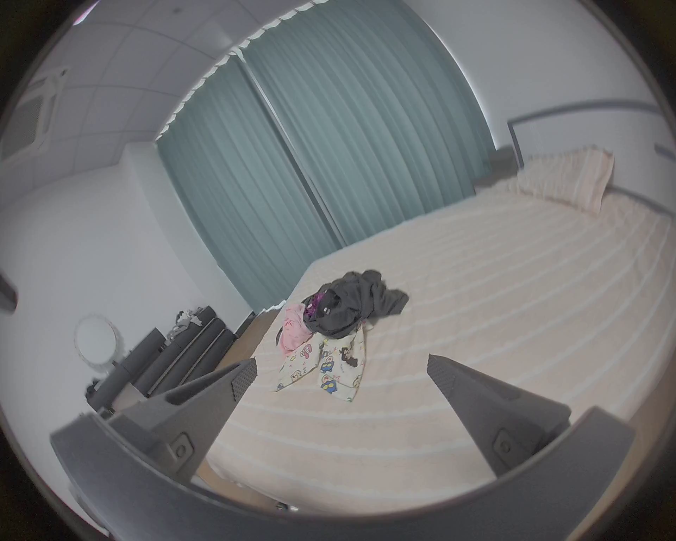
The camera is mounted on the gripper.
Query: Given point 428,149 and point 255,178, return the one farther from the camera.
Result: point 255,178
Query: Given point 299,406 and point 285,105, return the one farther from the camera.
Result: point 285,105
Query: Given point 299,163 and point 257,424, return the one farther from the camera.
Result: point 299,163
Query: Checking: how far is point 293,207 from my camera right now?
Result: 5.5 feet
Query: From point 255,178, how far is point 293,207?
Result: 1.6 feet
